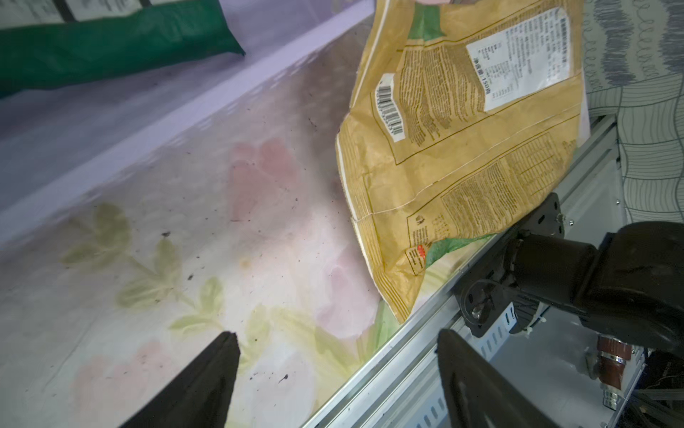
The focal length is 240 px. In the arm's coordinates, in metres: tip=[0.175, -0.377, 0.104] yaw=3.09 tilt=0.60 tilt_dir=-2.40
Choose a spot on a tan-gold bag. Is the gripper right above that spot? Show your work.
Tan-gold bag: at (457, 136)
Going straight down, the gripper lands at: (285, 274)
Gap right in the image ≈ 0.137 m
Gap up in the image ≈ 0.100 m
Image right, in the arm's axes = (cos(yaw), sin(yaw)) = (cos(3.09), sin(3.09)) = (-0.999, 0.052)
Image up, in the arm's axes = (-sin(yaw), cos(yaw)) = (-0.052, -0.999)
Move = gap right × image right + gap up × image up = 0.137 × (-0.999, 0.052) + 0.100 × (-0.052, -0.999) = (-0.142, -0.093) m
Goal = tip + move = (0.175, -0.377) + (-0.142, -0.093) = (0.033, -0.470) m
Length of the move = √((-0.142)² + (-0.093)²) = 0.170 m
Lined up (within 0.02 m)? 0.170 ≥ 0.02, so no
